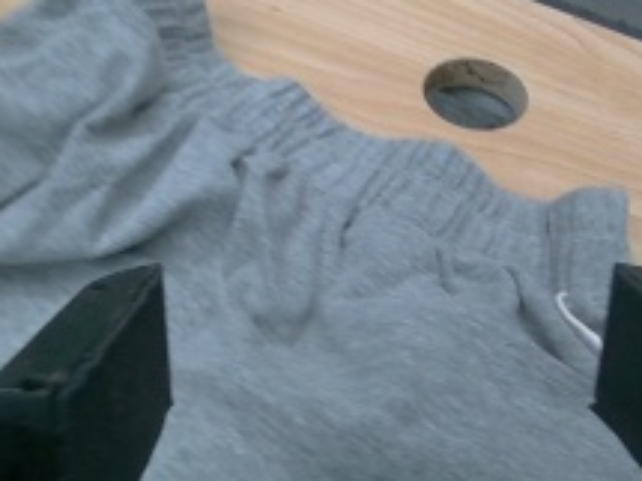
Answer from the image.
What's the camera's distance to the point at (640,389)? [cm] No need to be exact. Answer: 9 cm
From this vantage point, how far off is the point at (198,109)? [cm] No need to be exact. Answer: 27 cm
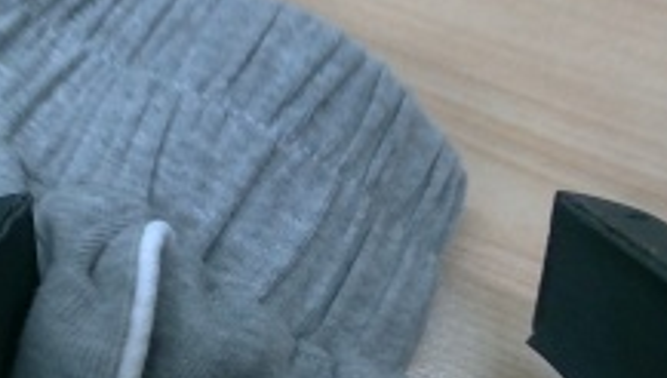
What's the camera's distance to the point at (370,330)? [cm] No need to be exact. Answer: 10 cm
From this vantage point, how far off is the point at (241,376)? [cm] No need to be exact. Answer: 8 cm
